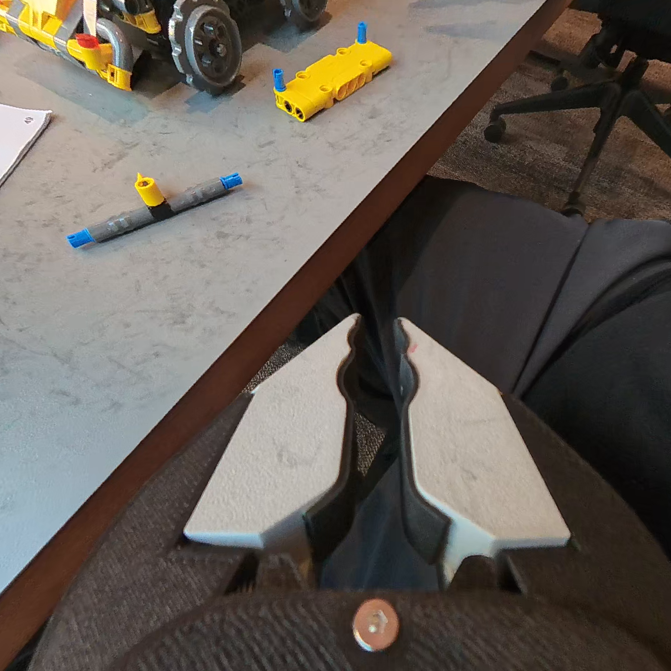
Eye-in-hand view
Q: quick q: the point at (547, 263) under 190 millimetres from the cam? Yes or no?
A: No.
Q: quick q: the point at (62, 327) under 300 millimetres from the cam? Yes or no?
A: Yes.
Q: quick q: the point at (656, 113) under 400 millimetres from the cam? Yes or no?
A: No.
